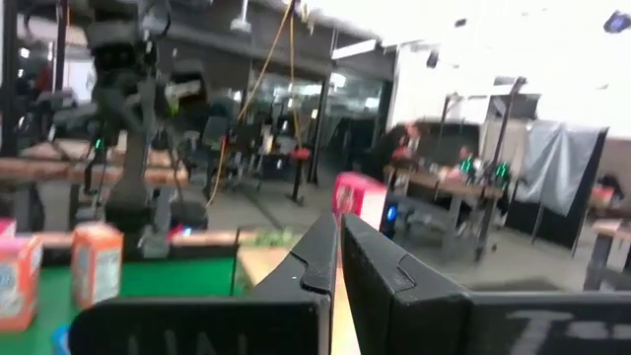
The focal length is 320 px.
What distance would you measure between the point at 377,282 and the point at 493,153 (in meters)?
3.57

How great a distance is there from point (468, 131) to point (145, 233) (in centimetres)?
264.4

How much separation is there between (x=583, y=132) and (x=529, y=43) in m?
1.18

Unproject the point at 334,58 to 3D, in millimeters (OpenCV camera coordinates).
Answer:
(243, -1465, 3958)

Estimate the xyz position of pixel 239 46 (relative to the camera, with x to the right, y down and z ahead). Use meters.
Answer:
(-0.832, -1.431, 3.508)

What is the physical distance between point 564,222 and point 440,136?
1.73 metres

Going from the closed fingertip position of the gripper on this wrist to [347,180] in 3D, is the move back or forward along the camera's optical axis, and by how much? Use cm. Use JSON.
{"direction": "forward", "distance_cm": 35.2}

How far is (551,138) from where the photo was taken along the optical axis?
10.239ft

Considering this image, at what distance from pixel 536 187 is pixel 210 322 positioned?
152.72 inches

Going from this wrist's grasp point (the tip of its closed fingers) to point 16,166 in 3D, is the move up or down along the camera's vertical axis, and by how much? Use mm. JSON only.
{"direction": "up", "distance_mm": 51}

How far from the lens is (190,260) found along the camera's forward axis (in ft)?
2.17

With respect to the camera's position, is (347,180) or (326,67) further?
(326,67)

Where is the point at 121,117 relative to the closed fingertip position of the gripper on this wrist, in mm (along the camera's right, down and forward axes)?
(-245, -91, 277)

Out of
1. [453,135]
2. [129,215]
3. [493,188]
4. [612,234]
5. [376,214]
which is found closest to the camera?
[376,214]

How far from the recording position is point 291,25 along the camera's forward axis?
370.5cm

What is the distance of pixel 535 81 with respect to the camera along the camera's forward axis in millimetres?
3596

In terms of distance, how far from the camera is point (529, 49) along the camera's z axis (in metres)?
3.54

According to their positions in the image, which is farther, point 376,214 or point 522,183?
point 522,183

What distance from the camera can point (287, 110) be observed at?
3.88m

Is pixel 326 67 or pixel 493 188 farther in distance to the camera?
pixel 326 67

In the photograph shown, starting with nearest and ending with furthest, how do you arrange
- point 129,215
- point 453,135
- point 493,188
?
point 129,215
point 493,188
point 453,135

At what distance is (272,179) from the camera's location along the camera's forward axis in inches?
156.88

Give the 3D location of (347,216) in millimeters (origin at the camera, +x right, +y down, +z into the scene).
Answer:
(10, 12, 101)

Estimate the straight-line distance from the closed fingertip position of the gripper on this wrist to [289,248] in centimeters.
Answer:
35.0

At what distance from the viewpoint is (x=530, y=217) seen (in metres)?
3.41

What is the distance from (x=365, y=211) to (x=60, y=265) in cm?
53.9

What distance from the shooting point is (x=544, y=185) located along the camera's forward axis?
3194 mm
